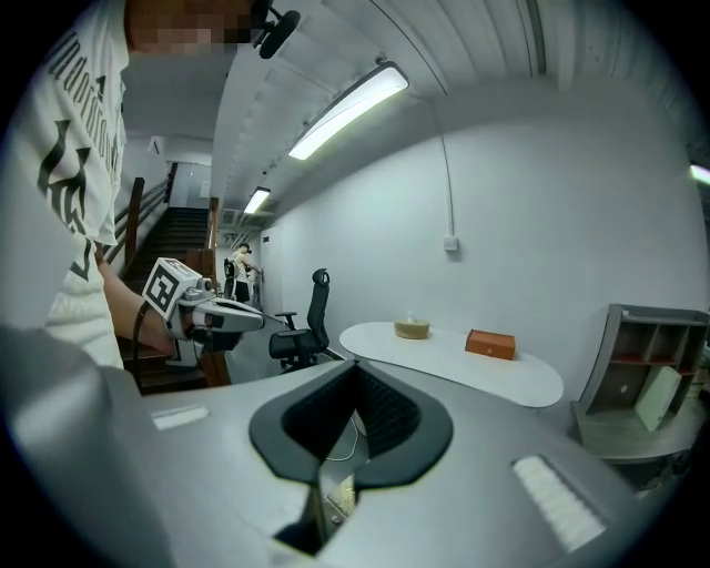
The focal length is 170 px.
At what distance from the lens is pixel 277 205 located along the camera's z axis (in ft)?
10.782

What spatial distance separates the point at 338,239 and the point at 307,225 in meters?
0.794

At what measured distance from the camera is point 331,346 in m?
2.091

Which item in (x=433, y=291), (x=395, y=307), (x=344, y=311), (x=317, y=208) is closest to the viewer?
(x=433, y=291)

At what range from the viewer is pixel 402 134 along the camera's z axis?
117.7cm

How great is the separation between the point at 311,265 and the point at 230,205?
2.605m

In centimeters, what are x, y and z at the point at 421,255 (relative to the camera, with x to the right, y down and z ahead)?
(46.4, -18.5, 118.6)

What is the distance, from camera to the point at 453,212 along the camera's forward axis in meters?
0.992

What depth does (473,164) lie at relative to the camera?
0.847 meters

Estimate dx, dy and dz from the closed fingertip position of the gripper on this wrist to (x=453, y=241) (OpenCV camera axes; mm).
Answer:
(613, -305, 866)

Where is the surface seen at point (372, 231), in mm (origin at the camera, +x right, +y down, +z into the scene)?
(130, -454, 1498)

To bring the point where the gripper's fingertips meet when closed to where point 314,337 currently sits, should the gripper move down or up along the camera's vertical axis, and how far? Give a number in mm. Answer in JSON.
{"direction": "down", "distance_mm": 541}

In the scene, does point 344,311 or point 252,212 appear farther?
point 252,212

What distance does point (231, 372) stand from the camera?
1540 millimetres

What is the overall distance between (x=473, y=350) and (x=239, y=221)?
5.076 m

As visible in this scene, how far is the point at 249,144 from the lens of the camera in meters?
1.415

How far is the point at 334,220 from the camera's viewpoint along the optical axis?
1.889m

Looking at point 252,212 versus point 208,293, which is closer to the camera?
point 208,293

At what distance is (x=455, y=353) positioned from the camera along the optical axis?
2.475 feet

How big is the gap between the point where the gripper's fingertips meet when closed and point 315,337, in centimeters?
168.7

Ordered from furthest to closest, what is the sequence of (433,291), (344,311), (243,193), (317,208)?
1. (243,193)
2. (317,208)
3. (344,311)
4. (433,291)

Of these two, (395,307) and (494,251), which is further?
(395,307)

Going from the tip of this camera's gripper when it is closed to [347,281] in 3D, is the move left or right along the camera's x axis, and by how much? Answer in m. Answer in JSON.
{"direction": "left", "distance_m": 0.101}

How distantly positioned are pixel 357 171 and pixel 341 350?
202.9 centimetres

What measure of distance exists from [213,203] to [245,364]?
8.523 feet

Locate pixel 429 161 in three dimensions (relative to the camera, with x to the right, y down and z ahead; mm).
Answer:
(542, -901, 1053)

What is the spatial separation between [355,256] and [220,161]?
1915mm
